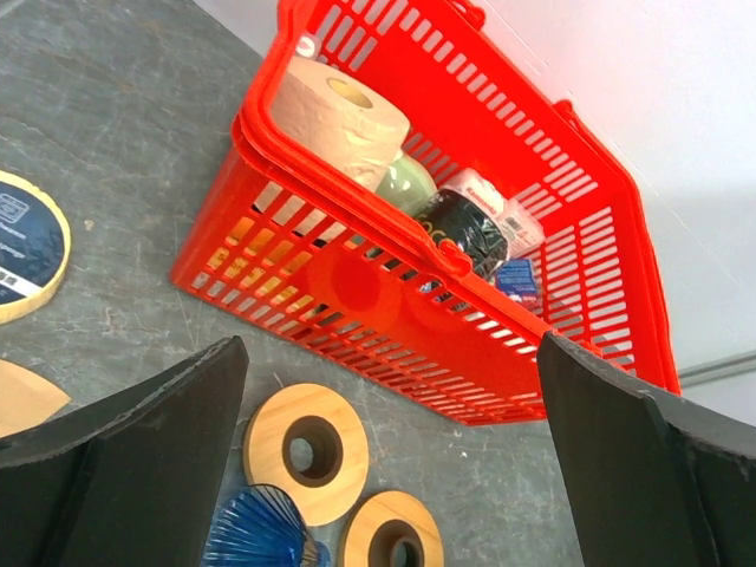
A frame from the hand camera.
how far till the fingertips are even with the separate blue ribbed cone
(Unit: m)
The separate blue ribbed cone is 0.015 m ahead.

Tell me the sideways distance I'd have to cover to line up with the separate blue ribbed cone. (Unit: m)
0.100 m to the left, approximately.

